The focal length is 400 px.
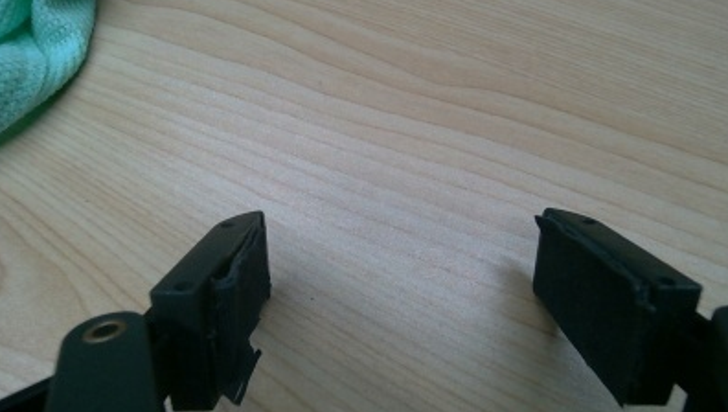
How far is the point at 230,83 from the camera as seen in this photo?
14.3 cm

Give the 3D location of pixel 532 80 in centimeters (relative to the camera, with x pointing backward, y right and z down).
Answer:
(-14.2, 6.0, -4.5)

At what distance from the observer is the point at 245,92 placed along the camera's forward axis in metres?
0.141

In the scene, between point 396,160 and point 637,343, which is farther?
point 396,160

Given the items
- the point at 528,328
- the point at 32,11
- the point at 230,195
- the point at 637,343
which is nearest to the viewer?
the point at 637,343

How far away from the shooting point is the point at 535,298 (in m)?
0.102

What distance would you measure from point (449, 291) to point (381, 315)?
0.019 metres

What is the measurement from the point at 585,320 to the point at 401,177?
0.212 ft

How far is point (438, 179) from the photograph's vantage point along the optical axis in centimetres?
12.1

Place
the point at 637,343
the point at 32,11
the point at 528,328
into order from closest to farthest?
the point at 637,343 → the point at 528,328 → the point at 32,11

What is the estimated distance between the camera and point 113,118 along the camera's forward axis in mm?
135

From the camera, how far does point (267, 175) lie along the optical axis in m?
0.123

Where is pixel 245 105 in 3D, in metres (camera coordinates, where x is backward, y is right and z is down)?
(-0.137, -0.041, -0.034)

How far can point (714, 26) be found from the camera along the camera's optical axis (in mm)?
155

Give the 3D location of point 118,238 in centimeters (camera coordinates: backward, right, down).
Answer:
(-11.3, -6.9, 0.9)

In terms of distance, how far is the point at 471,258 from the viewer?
4.26 inches

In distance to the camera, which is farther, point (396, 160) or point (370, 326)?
point (396, 160)

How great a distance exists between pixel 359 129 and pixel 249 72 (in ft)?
0.160

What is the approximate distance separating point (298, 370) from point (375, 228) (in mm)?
42

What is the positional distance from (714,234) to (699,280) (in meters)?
0.016

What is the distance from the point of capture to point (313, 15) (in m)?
0.162

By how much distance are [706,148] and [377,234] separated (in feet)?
0.361

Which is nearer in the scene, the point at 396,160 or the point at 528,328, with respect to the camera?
the point at 528,328
